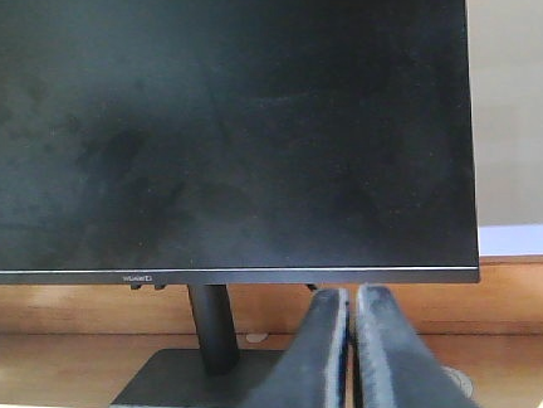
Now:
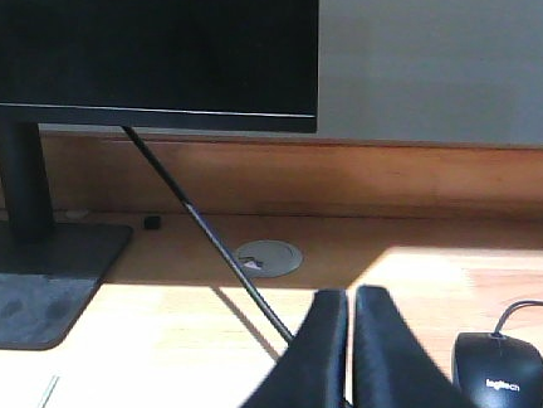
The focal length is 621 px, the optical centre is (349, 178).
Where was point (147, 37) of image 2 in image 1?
[316, 205]
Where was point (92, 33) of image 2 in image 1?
[269, 205]
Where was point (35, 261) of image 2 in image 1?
[226, 395]
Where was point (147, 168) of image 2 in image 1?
hidden
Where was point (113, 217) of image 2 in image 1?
[288, 341]
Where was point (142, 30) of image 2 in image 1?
[311, 200]
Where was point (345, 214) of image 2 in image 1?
[511, 332]
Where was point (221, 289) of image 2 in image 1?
out of view
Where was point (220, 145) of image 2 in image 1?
hidden
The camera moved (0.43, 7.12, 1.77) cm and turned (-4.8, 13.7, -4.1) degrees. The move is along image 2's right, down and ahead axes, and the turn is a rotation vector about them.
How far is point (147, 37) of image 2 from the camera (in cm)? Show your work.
Same point in image 1: (316, 205)
Lens distortion: small
Corrected for the turn = (316, 205) rotated by (4.8, -13.7, 4.1) degrees = (162, 145)
Shift in y = 145 − 37 = 108 px
Pixels from centre = 145 − 178 = -33 px
Depth = (focal length × move down − pixels from centre × move ahead) ÷ shift = (621 × 7.12 − (-33) × 1.77) ÷ 108 = (4421.52 − (-58.41)) ÷ 108 = 4479.93 ÷ 108 = 41.5 cm
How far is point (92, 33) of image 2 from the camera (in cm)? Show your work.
Same point in image 1: (269, 205)
Lens distortion: small
Corrected for the turn = (269, 205) rotated by (4.8, -13.7, 4.1) degrees = (110, 141)
Shift in y = 141 − 33 = 108 px
Pixels from centre = 141 − 178 = -37 px
Depth = (focal length × move down − pixels from centre × move ahead) ÷ shift = (621 × 7.12 − (-37) × 1.77) ÷ 108 = (4421.52 − (-65.49)) ÷ 108 = 4487.01 ÷ 108 = 41.5 cm
